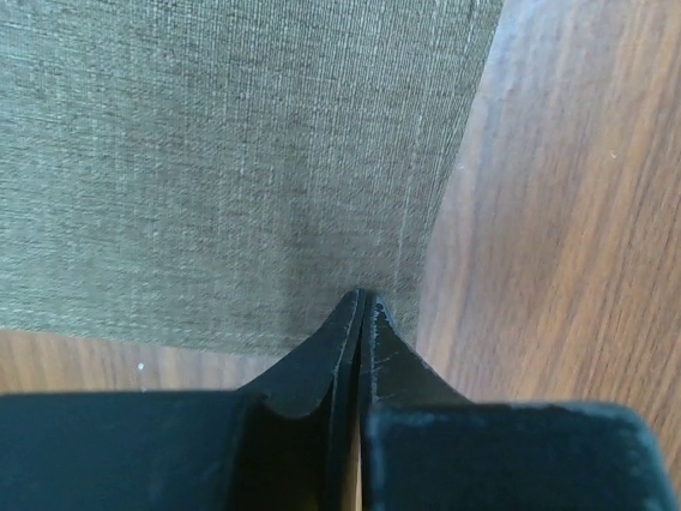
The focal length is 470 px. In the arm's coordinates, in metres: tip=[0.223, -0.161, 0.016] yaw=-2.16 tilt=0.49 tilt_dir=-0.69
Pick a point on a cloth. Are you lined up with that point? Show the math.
Cloth: at (235, 109)
Where the gripper would land: (365, 298)
Error right in the picture ~ -0.035 m
Error up in the picture ~ 0.060 m
Picture right, in the arm's axes = (cos(yaw), sin(yaw)) = (cos(-2.16), sin(-2.16)) = (-0.556, -0.831)
Picture up, in the arm's axes = (-sin(yaw), cos(yaw)) = (0.831, -0.556)
Move = error right * picture right + error up * picture up = -0.035 * (-0.556, -0.831) + 0.060 * (0.831, -0.556) = (0.069, -0.004) m
New position = tip + move = (0.223, -0.161) + (0.069, -0.004) = (0.292, -0.165) m
Length of the move = sqrt(0.069**2 + (-0.004)**2) = 0.069 m
Lined up (within 0.02 m)? 0.069 >= 0.02, so no
